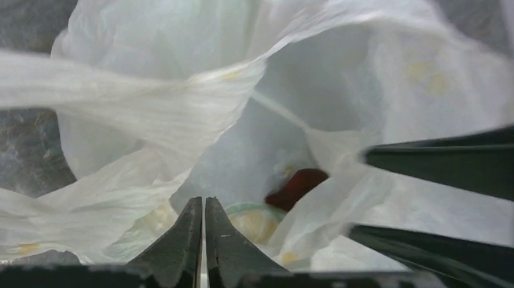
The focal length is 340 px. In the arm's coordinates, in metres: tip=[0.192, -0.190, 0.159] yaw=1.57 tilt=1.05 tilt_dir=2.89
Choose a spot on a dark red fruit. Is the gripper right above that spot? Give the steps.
Dark red fruit: at (298, 187)
Where the gripper would land: (133, 204)
Offset right in the picture: about 0.155 m
Offset up in the picture: about 0.015 m
Picture right, in the arm's axes = (cos(yaw), sin(yaw)) = (cos(1.57), sin(1.57)) = (0.001, 1.000)
Picture up, in the arm's axes = (-sin(yaw), cos(yaw)) = (-1.000, 0.001)
Move = offset right * picture right + offset up * picture up = 0.155 * (0.001, 1.000) + 0.015 * (-1.000, 0.001) = (-0.015, 0.155) m
Goal = tip + move = (0.192, -0.190) + (-0.015, 0.155) = (0.177, -0.035) m
Distance to move = sqrt((-0.015)^2 + 0.155^2) = 0.156 m
Lined up (within 0.02 m)? 0.156 >= 0.02, so no
